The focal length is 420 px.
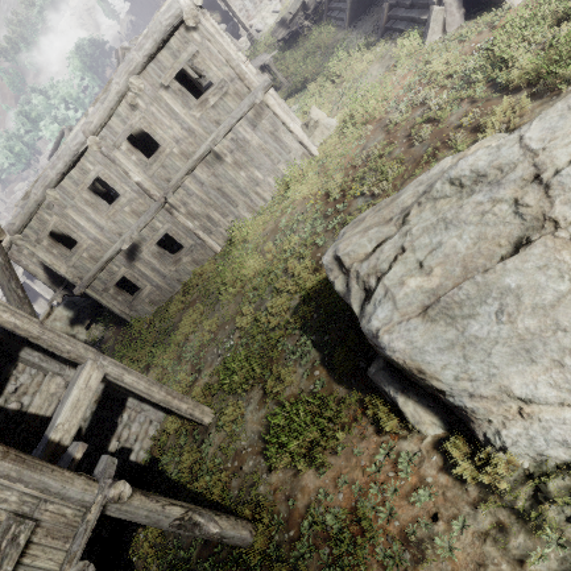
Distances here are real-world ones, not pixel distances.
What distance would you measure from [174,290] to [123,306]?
2.14 meters

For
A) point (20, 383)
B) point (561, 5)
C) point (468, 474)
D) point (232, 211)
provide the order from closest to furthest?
point (468, 474), point (20, 383), point (561, 5), point (232, 211)

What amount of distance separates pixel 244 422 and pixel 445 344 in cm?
505

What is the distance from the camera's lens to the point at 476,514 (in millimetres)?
5064

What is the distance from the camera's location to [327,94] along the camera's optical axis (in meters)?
16.9

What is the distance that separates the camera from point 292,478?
7159 millimetres

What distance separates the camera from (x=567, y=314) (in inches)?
184

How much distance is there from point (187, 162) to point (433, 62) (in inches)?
295

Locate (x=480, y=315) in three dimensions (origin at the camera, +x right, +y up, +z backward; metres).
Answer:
(2.27, -0.39, -5.13)

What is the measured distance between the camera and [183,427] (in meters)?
10.3

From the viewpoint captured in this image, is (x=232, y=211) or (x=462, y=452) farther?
(x=232, y=211)

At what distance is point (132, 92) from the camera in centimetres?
1263

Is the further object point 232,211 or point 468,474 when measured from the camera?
point 232,211

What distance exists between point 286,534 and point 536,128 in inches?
260

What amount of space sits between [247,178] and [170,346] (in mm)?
6085

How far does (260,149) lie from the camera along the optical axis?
46.0 ft

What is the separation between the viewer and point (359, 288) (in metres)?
6.56

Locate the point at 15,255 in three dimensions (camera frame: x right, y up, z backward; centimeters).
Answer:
(-1102, 118, -1664)

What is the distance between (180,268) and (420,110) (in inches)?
360

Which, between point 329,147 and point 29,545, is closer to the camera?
point 29,545

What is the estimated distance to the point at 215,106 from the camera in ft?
43.4

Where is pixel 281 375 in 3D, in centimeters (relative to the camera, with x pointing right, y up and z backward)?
(-11, -193, -877)

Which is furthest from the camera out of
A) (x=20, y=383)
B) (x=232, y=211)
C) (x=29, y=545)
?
(x=232, y=211)
